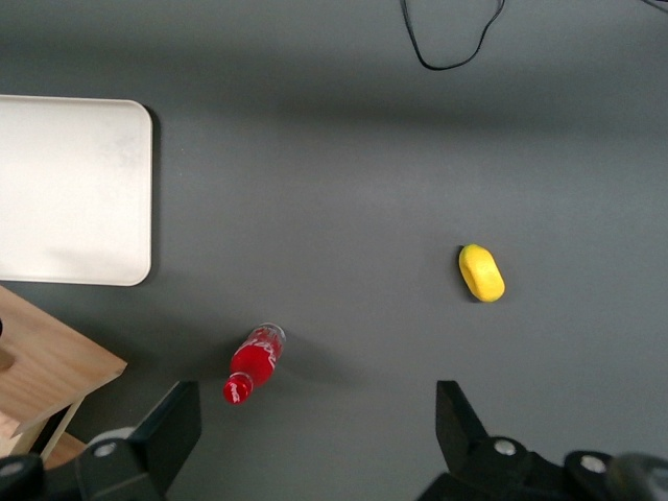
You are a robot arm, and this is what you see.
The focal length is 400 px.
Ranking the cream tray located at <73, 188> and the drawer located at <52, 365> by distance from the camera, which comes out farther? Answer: The cream tray.
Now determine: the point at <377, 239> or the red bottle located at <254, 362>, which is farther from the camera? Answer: The point at <377, 239>.
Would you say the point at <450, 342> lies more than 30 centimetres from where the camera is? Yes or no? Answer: Yes.
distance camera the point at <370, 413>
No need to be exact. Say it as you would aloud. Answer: Sixty-two centimetres.
